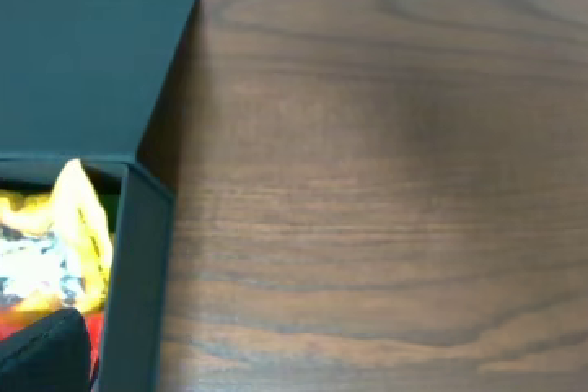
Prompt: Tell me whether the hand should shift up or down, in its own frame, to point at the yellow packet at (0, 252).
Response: Move down.

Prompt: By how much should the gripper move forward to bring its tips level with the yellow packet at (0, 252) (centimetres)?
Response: 16.4 cm forward.

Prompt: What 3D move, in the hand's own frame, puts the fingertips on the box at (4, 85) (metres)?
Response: Shift 0.199 m left, 0.020 m down and 0.227 m forward.

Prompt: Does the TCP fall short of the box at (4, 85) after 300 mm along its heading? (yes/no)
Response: no

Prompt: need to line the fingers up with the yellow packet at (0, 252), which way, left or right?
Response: The yellow packet at (0, 252)? left.

